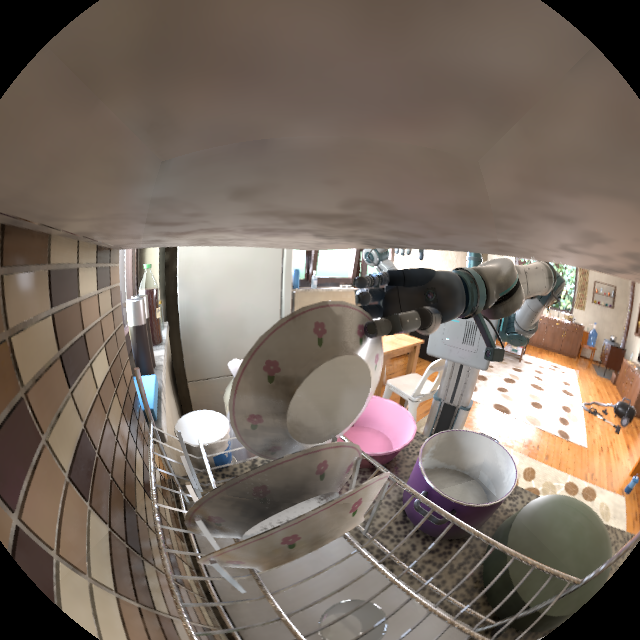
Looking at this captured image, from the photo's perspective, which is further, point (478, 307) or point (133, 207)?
point (478, 307)

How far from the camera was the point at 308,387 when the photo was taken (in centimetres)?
16.4

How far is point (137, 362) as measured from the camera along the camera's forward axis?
0.439m

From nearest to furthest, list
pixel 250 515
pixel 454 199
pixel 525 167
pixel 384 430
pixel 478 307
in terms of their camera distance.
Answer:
pixel 525 167
pixel 454 199
pixel 250 515
pixel 478 307
pixel 384 430

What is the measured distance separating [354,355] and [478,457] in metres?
0.454

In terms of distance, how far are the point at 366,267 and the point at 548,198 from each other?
3.045m

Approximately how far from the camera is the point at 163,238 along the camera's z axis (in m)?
0.182

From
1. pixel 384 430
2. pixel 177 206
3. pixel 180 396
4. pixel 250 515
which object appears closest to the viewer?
pixel 177 206

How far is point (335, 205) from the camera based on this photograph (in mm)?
93

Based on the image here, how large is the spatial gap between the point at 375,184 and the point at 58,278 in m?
0.196

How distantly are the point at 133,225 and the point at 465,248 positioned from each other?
0.244 meters

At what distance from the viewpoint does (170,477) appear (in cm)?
36.8

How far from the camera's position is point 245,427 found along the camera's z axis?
0.160m

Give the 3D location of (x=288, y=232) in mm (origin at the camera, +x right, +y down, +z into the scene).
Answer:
(-26, -72, 183)

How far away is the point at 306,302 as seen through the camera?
243.0cm

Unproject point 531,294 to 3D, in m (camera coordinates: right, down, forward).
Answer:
(0.356, -0.043, 0.279)

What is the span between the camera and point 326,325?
0.570 feet

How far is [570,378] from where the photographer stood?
238.6cm

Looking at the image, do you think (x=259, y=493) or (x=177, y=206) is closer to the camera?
(x=177, y=206)

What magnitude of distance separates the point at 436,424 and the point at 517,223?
1200mm

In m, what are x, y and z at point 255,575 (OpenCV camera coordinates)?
(-0.057, 0.227, 0.112)

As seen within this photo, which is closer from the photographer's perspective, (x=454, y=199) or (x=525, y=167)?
(x=525, y=167)

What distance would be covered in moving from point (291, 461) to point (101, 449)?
0.547 feet
